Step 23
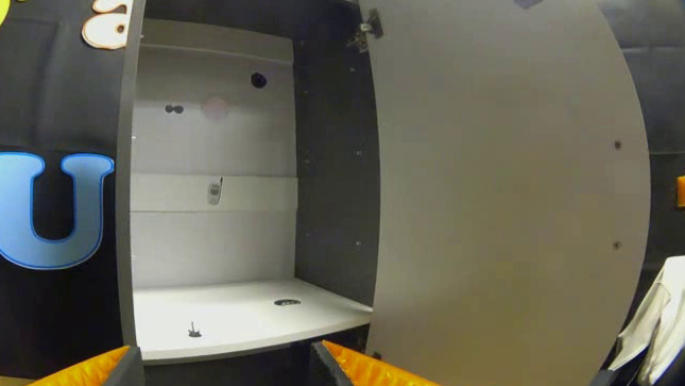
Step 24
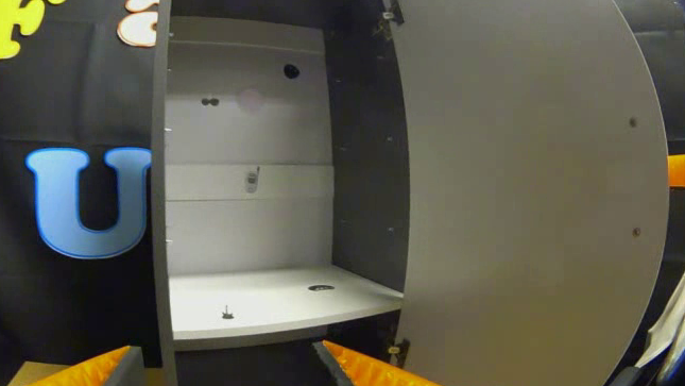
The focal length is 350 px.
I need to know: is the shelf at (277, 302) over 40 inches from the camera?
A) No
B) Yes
A) No
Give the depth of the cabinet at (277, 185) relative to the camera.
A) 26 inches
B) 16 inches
A) 26 inches
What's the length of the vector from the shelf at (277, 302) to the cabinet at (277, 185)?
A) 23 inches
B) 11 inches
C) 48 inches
B) 11 inches
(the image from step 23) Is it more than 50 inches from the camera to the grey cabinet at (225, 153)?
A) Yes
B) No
B) No
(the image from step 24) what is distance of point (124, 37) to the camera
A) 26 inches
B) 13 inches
A) 26 inches
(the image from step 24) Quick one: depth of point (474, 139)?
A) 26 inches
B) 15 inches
B) 15 inches
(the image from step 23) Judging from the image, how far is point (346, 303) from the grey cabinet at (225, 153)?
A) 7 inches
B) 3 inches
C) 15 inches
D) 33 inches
C) 15 inches
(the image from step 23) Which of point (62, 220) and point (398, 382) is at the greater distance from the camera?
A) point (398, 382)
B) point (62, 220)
B) point (62, 220)
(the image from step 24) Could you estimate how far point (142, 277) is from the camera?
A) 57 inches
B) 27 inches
B) 27 inches
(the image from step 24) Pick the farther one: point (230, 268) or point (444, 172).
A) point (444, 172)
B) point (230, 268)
B) point (230, 268)
